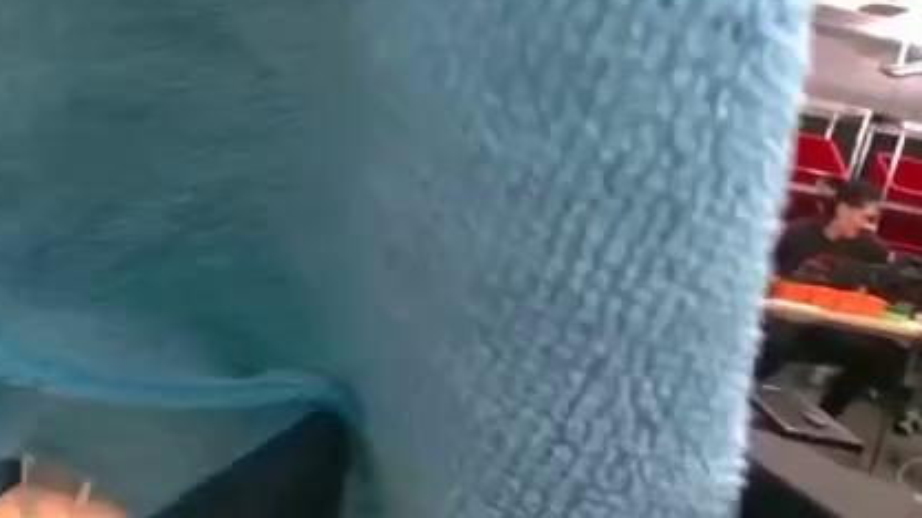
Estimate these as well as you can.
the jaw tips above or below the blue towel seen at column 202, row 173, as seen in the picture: below
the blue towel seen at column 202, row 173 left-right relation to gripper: left
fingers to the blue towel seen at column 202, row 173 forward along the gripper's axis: 0.7 inches
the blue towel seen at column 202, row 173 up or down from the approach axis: up
